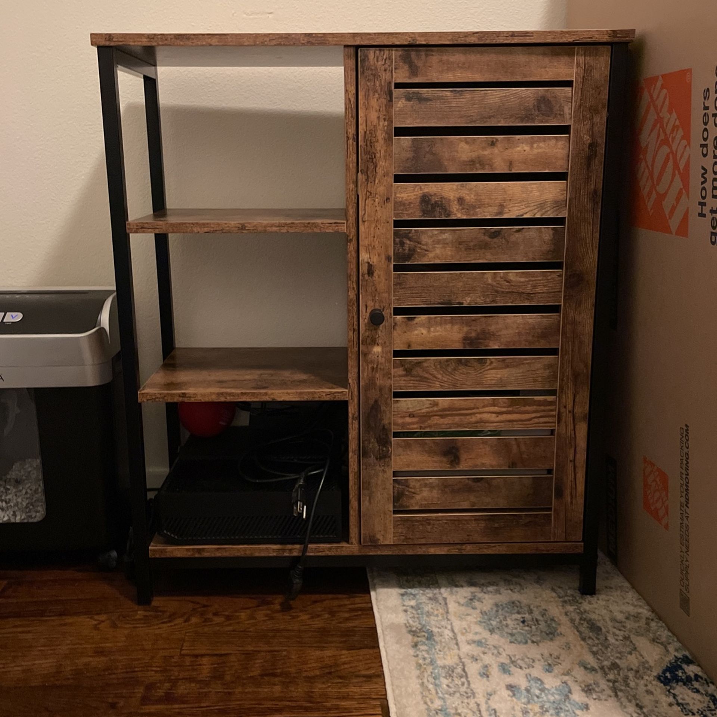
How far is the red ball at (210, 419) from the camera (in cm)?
201.2
